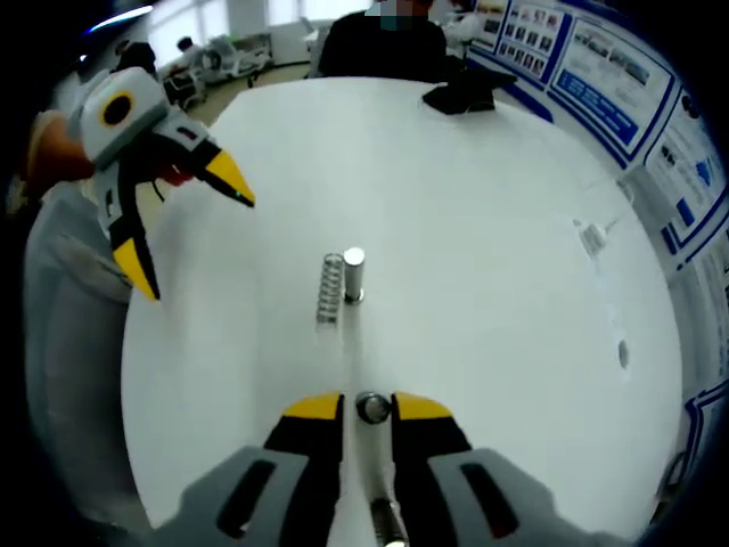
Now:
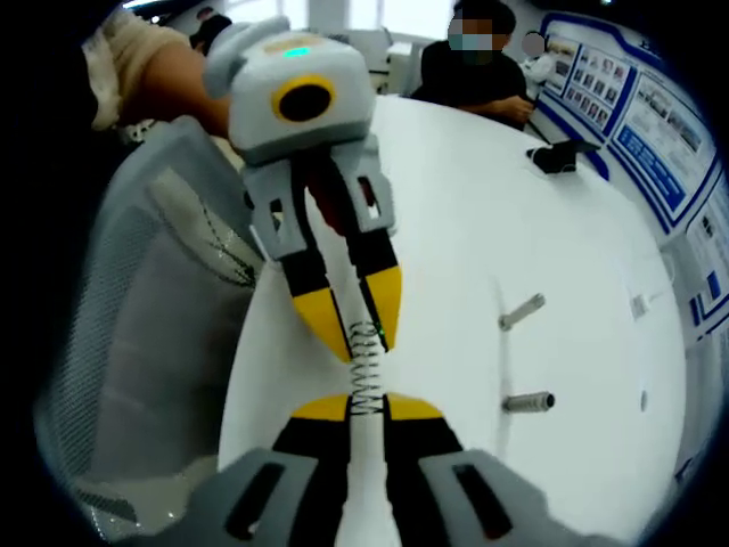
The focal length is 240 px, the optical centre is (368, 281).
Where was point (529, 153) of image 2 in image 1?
[424, 97]
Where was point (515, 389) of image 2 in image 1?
[378, 383]
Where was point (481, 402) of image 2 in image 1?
hidden
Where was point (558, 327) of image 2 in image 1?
[453, 288]
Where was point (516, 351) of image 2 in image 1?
[375, 332]
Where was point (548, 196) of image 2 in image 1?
[446, 136]
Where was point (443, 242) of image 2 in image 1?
[279, 217]
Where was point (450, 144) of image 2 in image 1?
[321, 111]
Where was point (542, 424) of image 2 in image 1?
hidden
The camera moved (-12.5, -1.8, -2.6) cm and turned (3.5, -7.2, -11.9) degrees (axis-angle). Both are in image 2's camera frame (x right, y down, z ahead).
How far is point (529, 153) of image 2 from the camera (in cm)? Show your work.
Same point in image 1: (424, 97)
Lens distortion: too large to triangulate
Estimated depth: about 38.0 cm
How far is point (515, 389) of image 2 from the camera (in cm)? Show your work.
Same point in image 1: (378, 383)
Lens distortion: too large to triangulate
Estimated depth: about 17.4 cm
